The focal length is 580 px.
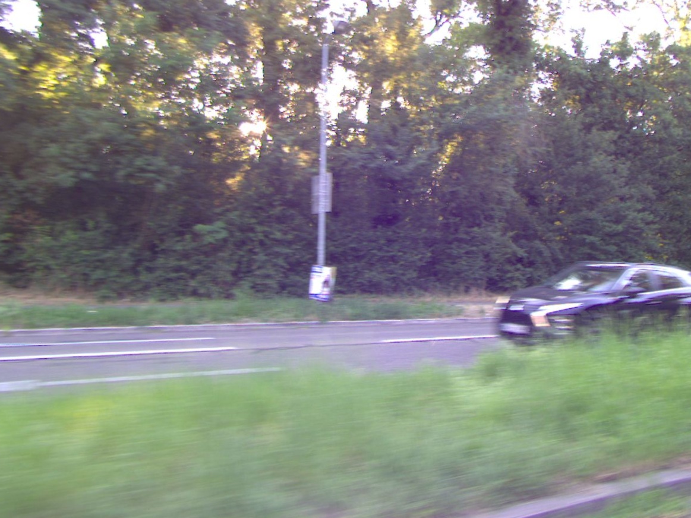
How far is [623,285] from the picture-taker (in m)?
9.89

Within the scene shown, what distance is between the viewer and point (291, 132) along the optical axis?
18.8 m

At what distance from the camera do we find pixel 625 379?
554 cm

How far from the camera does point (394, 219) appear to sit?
21292mm

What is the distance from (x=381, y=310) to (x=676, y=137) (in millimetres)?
21075

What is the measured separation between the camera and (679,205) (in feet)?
91.9

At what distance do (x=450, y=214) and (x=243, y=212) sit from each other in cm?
805

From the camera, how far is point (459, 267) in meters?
23.2

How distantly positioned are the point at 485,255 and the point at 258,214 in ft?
34.8

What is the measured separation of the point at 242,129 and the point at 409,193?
6256 millimetres

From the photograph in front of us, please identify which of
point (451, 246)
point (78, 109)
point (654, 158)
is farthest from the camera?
point (654, 158)

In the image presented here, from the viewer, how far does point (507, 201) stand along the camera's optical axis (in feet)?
83.4

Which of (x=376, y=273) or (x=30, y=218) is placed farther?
(x=376, y=273)

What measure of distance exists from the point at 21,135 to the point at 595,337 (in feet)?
49.2

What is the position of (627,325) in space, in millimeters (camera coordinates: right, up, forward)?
(3512, -802, 7054)

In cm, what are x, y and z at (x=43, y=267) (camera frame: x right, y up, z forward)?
(-847, -22, 1714)

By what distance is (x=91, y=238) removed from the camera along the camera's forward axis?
17155 mm

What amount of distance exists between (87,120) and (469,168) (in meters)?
12.0

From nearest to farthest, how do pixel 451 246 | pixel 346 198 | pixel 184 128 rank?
pixel 184 128 → pixel 346 198 → pixel 451 246

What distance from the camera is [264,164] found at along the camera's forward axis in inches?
705

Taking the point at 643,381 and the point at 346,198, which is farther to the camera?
the point at 346,198

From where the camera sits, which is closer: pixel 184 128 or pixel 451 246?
pixel 184 128

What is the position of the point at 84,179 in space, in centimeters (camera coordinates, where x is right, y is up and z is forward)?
(-786, 230, 1834)
